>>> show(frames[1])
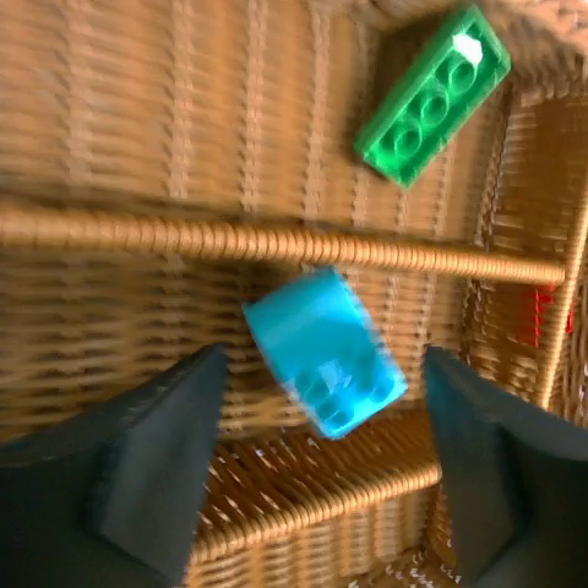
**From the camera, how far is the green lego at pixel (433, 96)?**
approx. 18.0 cm

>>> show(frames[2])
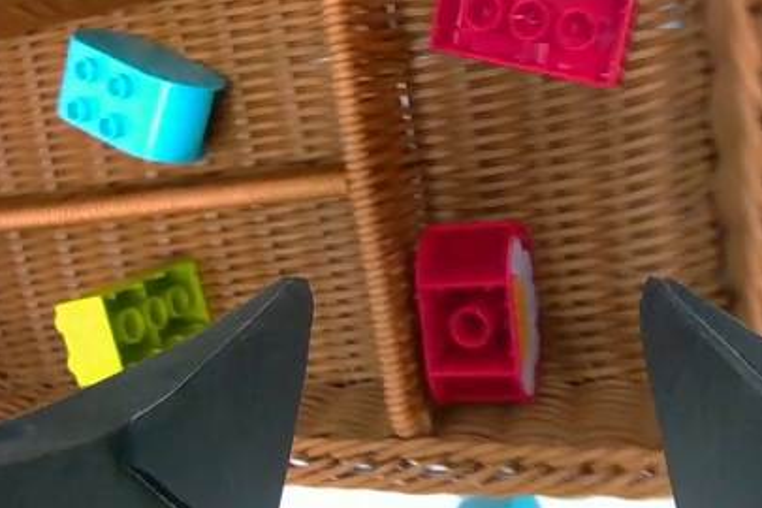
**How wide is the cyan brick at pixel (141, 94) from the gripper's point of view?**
approx. 5.7 cm

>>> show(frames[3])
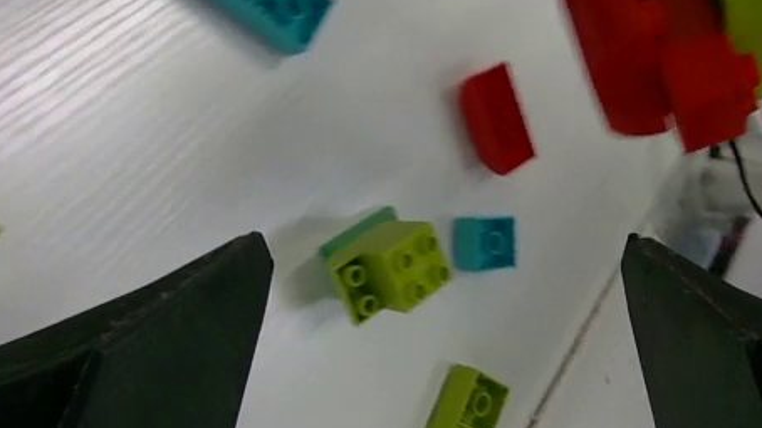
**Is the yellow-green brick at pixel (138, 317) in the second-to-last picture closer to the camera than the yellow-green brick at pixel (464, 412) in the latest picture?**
yes

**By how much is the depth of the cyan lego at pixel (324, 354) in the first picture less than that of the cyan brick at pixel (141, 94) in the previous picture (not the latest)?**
11.7 cm

